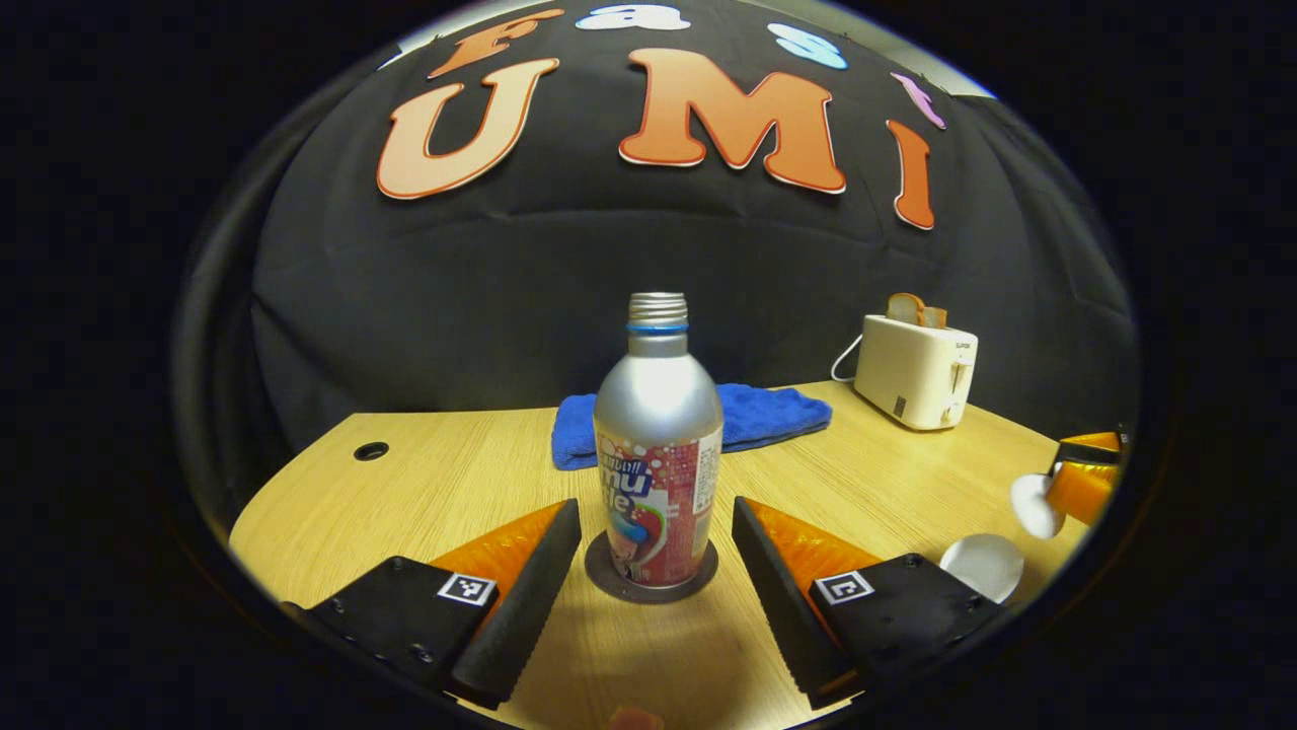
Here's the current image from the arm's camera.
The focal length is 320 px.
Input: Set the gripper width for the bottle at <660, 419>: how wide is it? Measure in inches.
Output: 2.2
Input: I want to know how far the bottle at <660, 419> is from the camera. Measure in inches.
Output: 5.1
